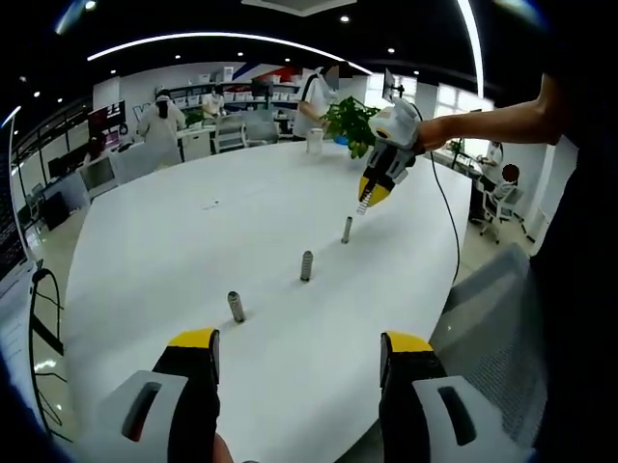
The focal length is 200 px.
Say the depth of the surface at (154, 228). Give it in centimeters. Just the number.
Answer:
42
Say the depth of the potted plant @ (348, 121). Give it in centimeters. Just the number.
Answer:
73
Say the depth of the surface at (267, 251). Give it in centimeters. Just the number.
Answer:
39
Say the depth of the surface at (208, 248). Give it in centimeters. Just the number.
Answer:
38
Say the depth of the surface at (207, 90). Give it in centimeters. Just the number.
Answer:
396
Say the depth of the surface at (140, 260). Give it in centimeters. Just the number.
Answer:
33
